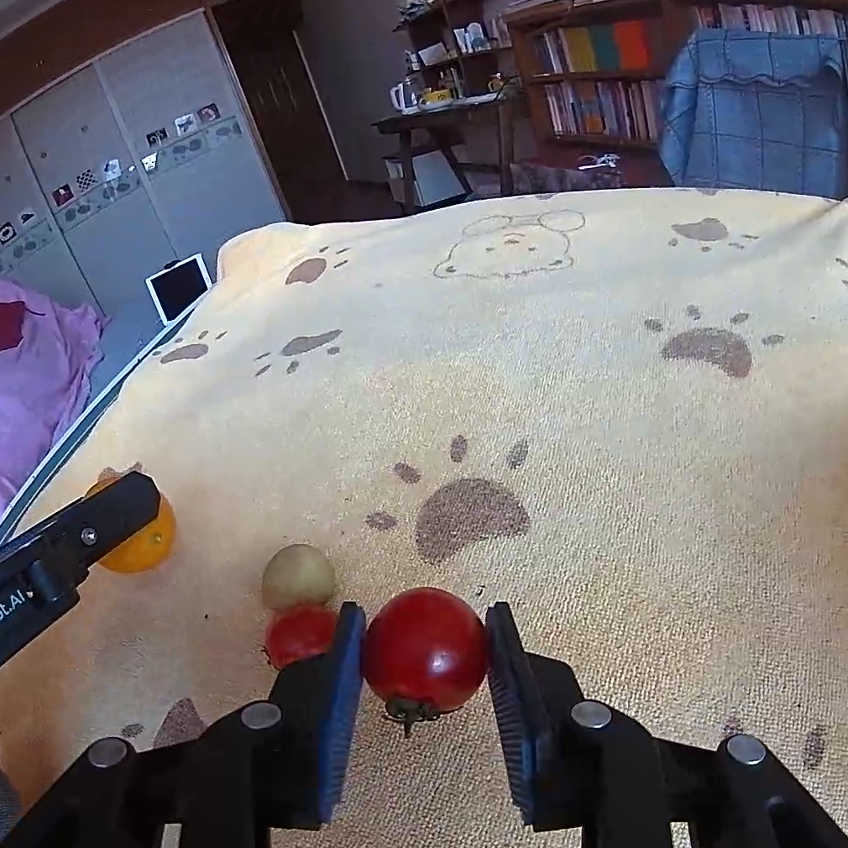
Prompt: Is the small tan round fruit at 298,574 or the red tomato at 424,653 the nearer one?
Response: the red tomato

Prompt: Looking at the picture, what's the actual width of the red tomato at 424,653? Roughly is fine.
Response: 28 mm

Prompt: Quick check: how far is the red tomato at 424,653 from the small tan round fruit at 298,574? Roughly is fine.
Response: 85 mm

